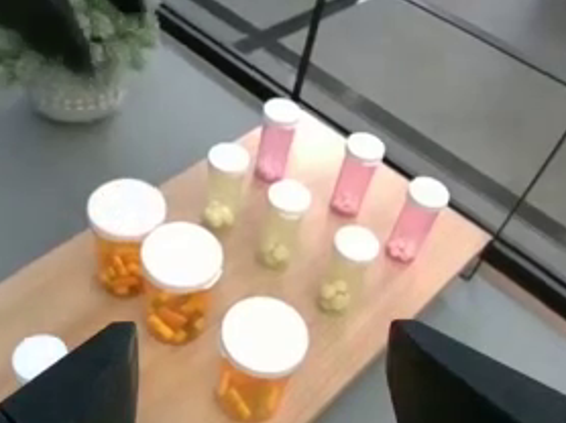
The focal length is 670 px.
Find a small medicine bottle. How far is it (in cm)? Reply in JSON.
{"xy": [263, 328], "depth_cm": 34.0}
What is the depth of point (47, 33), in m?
0.260
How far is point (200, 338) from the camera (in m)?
0.410
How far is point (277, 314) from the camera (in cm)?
34.6
